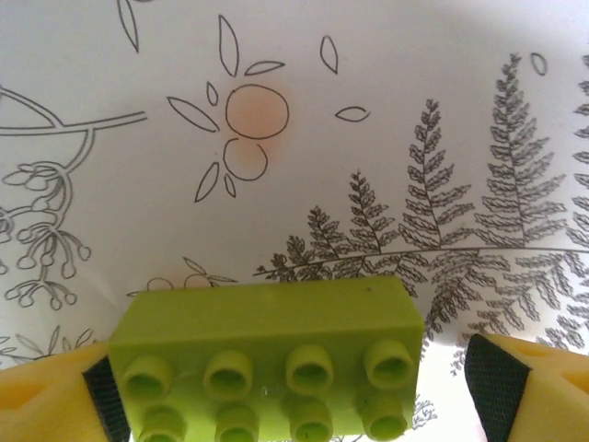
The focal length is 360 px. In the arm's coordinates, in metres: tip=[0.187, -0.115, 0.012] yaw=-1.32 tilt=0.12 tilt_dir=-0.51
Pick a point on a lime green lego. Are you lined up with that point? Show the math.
Lime green lego: at (299, 361)
Spot straight below the gripper: (304, 352)
Error right in the picture ≈ -0.003 m
Error up in the picture ≈ 0.014 m, ignoring height (the point only appears below the landing spot because of the viewpoint)
Picture right, in the arm's axes = (cos(yaw), sin(yaw)) = (cos(-1.32), sin(-1.32)) = (0.248, -0.969)
Picture up, in the arm's axes = (-sin(yaw), cos(yaw)) = (0.969, 0.248)
Move = error right * picture right + error up * picture up = -0.003 * (0.248, -0.969) + 0.014 * (0.969, 0.248) = (0.013, 0.006) m
Goal = tip + move = (0.187, -0.115) + (0.013, 0.006) = (0.200, -0.109) m
Distance to move = sqrt(0.013^2 + 0.006^2) = 0.014 m
Lined up (within 0.02 m)? 0.014 < 0.02, so yes
